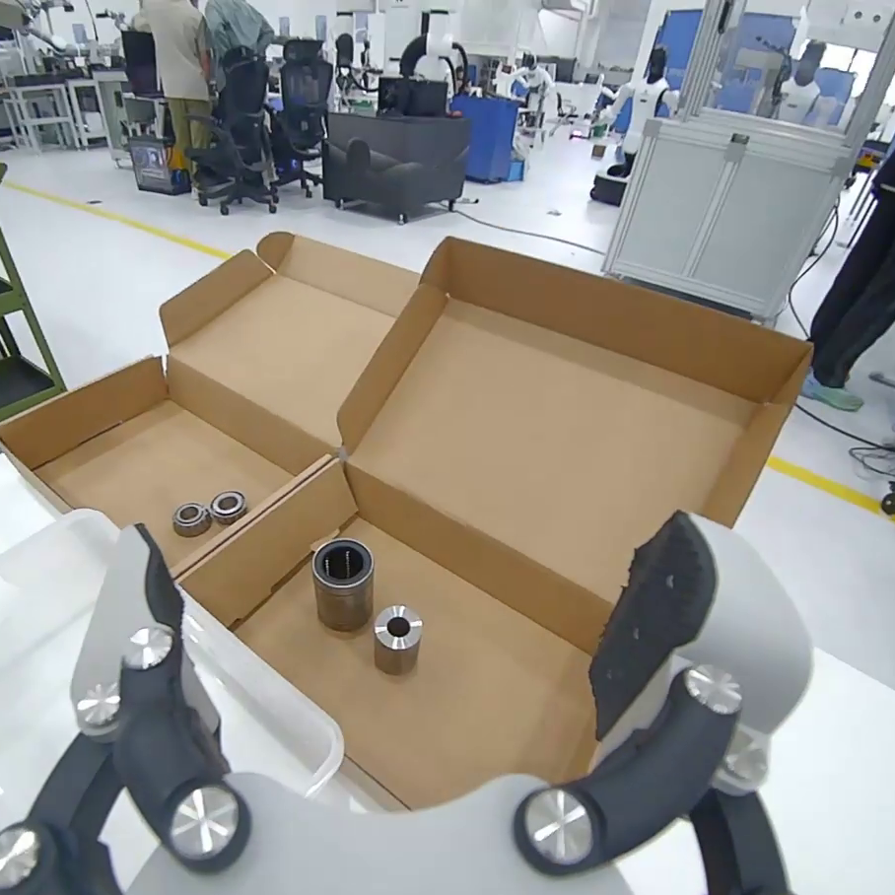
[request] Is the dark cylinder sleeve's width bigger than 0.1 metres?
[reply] nope
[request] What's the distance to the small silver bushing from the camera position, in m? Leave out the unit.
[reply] 0.358
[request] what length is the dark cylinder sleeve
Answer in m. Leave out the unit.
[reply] 0.082
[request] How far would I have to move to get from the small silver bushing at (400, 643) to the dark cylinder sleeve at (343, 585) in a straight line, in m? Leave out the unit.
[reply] 0.062
